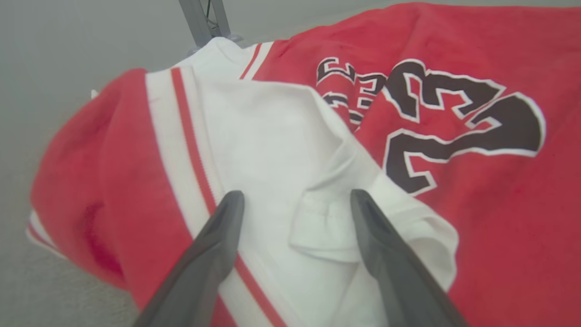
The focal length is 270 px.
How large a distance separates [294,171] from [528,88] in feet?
0.407

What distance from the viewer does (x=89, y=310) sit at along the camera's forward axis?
0.373 ft

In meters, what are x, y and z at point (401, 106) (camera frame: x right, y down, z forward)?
(0.058, -0.030, 0.139)

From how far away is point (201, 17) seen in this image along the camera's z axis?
1.663 feet

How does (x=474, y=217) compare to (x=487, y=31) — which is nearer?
(x=474, y=217)

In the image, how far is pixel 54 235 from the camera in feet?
0.306

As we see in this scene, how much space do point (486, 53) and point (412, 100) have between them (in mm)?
83

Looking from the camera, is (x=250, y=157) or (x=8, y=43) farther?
(x=8, y=43)

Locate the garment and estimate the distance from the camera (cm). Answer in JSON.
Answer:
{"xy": [525, 232], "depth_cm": 10.6}

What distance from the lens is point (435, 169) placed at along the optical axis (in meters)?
0.133

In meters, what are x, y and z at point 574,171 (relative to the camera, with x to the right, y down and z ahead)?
(0.139, 0.003, 0.121)

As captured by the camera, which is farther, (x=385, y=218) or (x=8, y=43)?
(x=8, y=43)

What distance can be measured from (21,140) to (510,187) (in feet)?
1.056

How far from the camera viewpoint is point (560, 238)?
0.338 ft

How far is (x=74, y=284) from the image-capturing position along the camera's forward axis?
12.2cm

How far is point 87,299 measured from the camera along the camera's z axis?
4.61 inches

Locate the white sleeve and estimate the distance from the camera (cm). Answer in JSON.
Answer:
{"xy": [258, 134], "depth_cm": 11.4}

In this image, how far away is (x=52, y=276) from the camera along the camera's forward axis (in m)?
0.126

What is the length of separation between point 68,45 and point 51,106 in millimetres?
304
